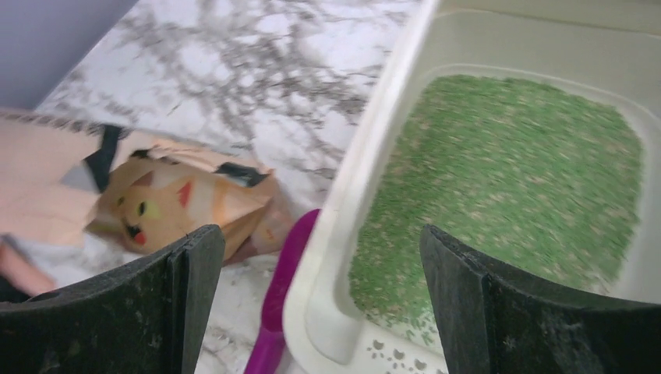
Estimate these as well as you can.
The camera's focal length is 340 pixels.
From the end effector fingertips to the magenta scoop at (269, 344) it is 20.2 centimetres.
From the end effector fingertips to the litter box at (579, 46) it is 32.8 centimetres.
